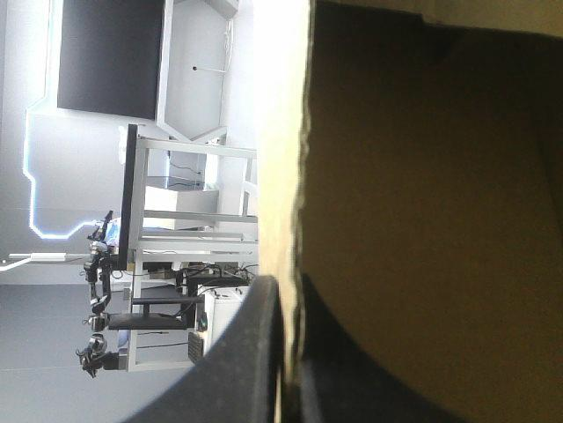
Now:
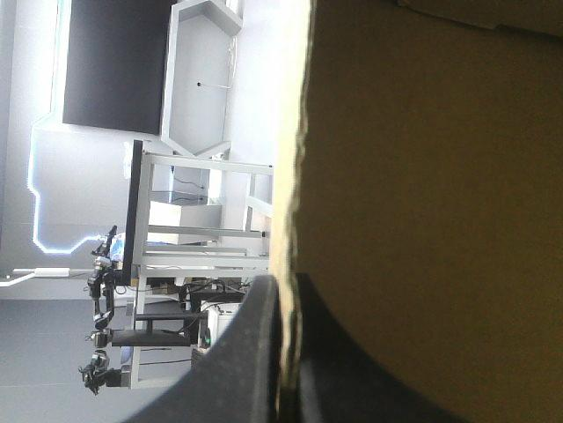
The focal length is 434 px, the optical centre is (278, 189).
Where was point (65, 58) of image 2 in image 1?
[59, 41]
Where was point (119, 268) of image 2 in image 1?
[115, 253]
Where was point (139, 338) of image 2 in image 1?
[136, 322]
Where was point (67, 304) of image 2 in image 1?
[64, 289]
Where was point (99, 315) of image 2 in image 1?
[96, 299]
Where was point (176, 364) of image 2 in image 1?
[173, 347]
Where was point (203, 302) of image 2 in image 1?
[200, 286]
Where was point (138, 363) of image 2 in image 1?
[135, 346]
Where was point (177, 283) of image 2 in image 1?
[174, 267]
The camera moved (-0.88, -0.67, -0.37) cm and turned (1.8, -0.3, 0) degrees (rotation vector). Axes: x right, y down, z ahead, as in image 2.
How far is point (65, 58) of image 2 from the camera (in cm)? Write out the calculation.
Match in image 1: (59, 41)
Lens distortion: small
Without the rotation = (59, 41) rotated by (-1.8, 0.3, 0) degrees = (64, 56)
Shift in y = 56 - 58 = -2 px, too small to triangulate
Depth by eye: about 441.9 cm
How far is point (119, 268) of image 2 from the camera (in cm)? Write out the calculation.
Match in image 1: (115, 253)
Lens distortion: small
Without the rotation = (115, 253) rotated by (-1.8, 0.3, 0) degrees = (117, 267)
Shift in x = 117 - 119 = -2 px, too small to triangulate
Depth by eye: about 243.5 cm
